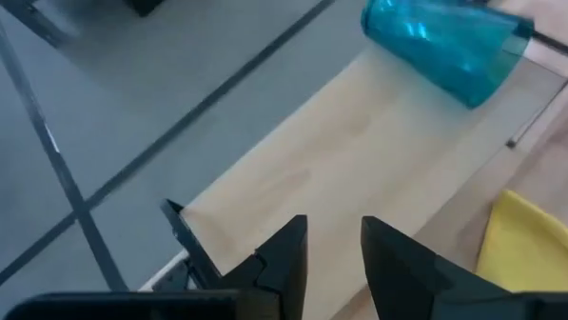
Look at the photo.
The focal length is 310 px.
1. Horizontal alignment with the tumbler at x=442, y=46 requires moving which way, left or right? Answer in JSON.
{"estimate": "right"}
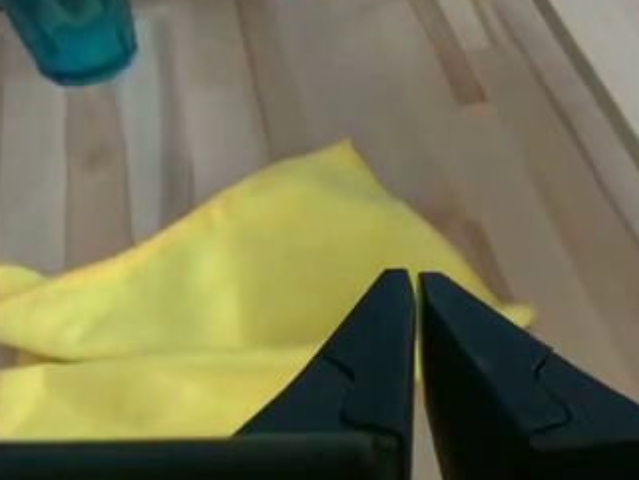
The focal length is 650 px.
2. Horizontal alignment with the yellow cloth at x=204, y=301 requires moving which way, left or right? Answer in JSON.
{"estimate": "left"}
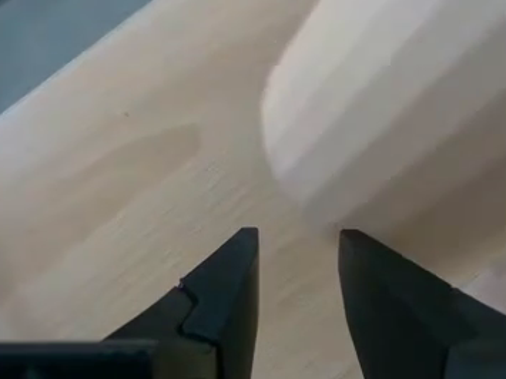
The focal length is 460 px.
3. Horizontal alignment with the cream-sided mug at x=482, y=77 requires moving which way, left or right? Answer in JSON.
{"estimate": "right"}
